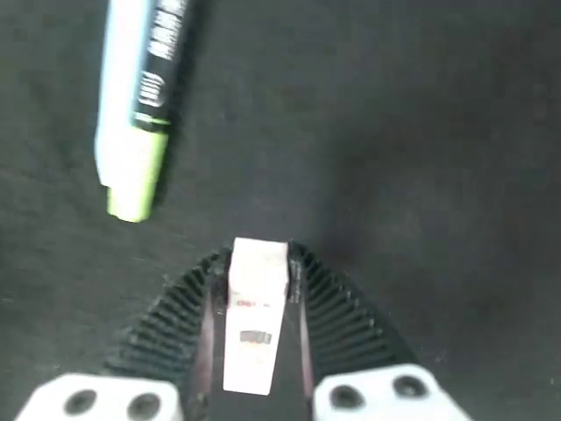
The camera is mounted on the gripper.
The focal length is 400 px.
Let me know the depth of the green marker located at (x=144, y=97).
It's about 0.147 m away.

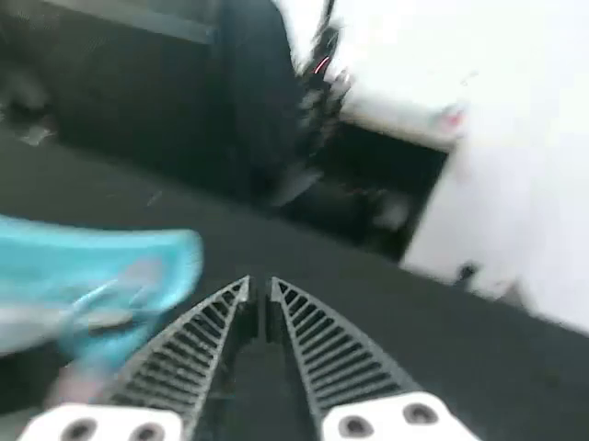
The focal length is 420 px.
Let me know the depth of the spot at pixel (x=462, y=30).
It's about 1.118 m away.

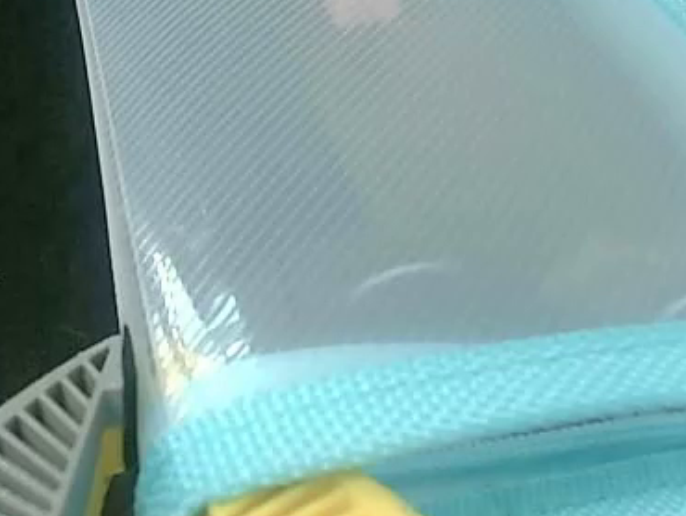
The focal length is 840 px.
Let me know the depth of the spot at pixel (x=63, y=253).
It's about 0.237 m away.

